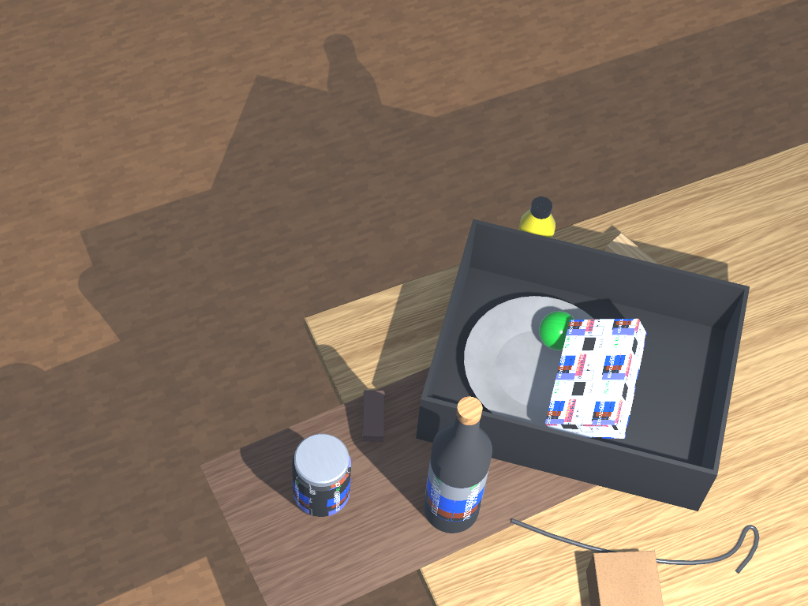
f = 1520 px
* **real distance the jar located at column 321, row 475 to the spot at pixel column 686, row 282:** 0.60 m
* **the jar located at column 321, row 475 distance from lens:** 1.97 m
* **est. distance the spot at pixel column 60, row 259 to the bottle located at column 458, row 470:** 1.55 m
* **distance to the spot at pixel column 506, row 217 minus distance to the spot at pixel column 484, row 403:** 1.17 m
